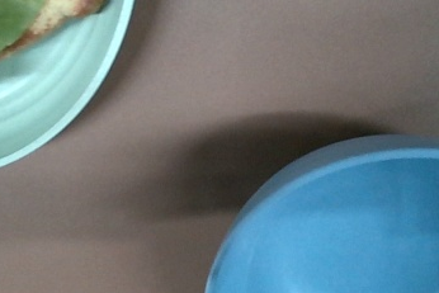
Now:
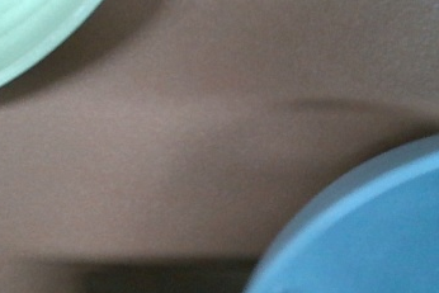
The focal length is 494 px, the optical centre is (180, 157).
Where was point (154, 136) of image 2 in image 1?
[148, 152]
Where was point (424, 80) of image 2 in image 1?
[329, 97]
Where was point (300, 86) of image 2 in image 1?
[243, 110]
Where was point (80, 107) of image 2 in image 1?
[95, 138]
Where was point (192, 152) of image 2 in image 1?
[176, 160]
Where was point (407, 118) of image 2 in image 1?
[321, 123]
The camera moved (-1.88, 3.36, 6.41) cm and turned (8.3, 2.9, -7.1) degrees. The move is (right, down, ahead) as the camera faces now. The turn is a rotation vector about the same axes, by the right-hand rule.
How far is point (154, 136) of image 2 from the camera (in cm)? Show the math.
Match in image 1: (148, 152)
Lens distortion: small
Without the rotation = (148, 152) rotated by (-8.3, -2.9, 7.1) degrees = (119, 218)
Parallax in y = 218 - 136 = 82 px
Pixels from centre = 218 - 157 = 61 px
Depth = (focal length × move down - pixels from centre × move ahead) / parallax = (494 × 3.36 - 61 × 6.41) / 82 = (1659.84 - 391.01) / 82 = 1268.83 / 82 = 15.5 cm
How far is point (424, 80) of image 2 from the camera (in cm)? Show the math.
Match in image 1: (329, 97)
Lens distortion: small
Without the rotation = (329, 97) rotated by (-8.3, -2.9, 7.1) degrees = (303, 186)
Parallax in x = 303 - 424 = -121 px
Pixels from centre = 303 - 180 = 123 px
Depth = (focal length × move right - pixels from centre × move ahead) / parallax = (494 × (-1.88) - 123 × 6.41) / (-121) = (-928.72 - 788.43) / (-121) = -1717.15 / (-121) = 14.2 cm
